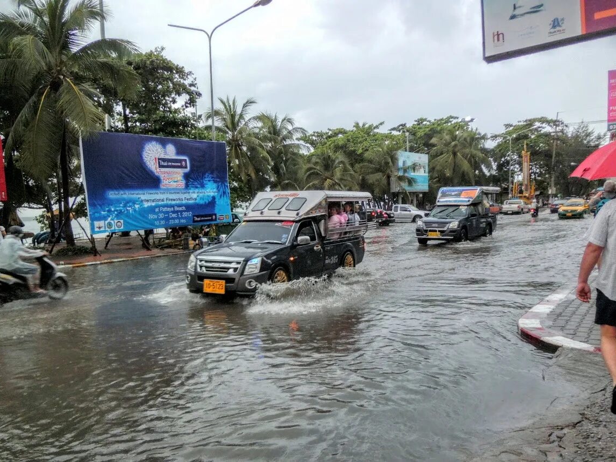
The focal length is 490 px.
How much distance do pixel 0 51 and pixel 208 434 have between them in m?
20.6

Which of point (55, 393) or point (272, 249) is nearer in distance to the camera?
point (55, 393)

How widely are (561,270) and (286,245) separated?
7244 millimetres

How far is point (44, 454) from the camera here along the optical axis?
3.51 meters

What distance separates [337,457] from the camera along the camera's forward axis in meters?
3.38

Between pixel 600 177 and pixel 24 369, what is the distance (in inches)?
238

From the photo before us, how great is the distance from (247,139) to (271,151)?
586 cm

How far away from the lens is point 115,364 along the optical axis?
221 inches

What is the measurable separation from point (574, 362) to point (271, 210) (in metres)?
6.91

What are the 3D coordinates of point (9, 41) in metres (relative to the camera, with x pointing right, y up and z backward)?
(-10.56, 6.71, -17.12)

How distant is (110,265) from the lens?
17.1m

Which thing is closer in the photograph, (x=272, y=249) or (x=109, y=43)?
(x=272, y=249)

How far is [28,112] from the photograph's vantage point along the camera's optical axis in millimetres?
17625

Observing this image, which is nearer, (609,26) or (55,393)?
(55,393)

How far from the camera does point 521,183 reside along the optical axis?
63.9m

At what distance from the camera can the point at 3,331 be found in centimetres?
742

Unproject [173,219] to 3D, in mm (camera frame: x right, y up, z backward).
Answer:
(-5890, 499, -21310)

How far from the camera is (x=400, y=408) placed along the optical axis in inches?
166

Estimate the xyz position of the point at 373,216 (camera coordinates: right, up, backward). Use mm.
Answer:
(4866, 1096, -36634)

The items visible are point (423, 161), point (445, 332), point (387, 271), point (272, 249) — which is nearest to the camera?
point (445, 332)

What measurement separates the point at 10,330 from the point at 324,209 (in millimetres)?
6507

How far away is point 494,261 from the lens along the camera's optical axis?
14.4 m

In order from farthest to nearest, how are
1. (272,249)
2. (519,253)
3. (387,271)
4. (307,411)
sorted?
(519,253)
(387,271)
(272,249)
(307,411)
